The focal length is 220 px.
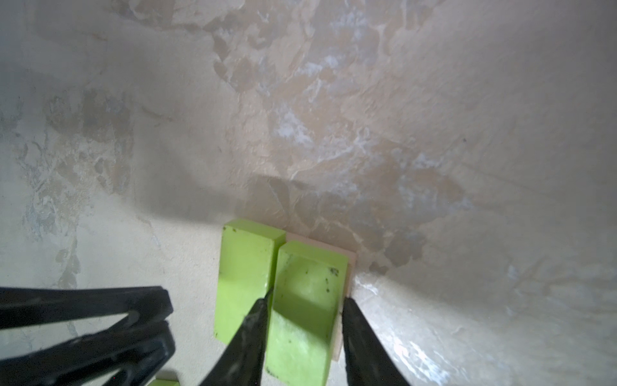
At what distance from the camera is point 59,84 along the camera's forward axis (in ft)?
0.681

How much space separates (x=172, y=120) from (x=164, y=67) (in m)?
0.036

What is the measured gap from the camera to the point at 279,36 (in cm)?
12.3

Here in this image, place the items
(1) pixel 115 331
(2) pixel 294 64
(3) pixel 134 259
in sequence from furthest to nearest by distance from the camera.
(3) pixel 134 259
(2) pixel 294 64
(1) pixel 115 331

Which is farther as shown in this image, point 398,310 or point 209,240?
point 209,240

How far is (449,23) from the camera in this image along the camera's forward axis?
0.094m

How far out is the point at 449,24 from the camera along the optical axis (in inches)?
3.69

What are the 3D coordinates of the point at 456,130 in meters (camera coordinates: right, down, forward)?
(0.067, -0.025, 0.096)

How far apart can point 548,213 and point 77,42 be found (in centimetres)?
34.2

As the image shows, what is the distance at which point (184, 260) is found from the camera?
6.42 inches

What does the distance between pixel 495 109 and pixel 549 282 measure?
0.227 feet

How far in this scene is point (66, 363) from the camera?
0.221 feet

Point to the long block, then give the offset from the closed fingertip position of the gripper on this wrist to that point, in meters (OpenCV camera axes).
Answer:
(307, 301), offset (0.002, -0.005, 0.000)

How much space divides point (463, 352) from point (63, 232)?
13.75 inches

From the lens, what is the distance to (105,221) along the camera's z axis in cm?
19.7

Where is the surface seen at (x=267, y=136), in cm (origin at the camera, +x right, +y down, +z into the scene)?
(-2.2, -3.0, 13.0)

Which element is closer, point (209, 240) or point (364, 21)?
point (364, 21)

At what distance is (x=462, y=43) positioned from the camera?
3.64 inches
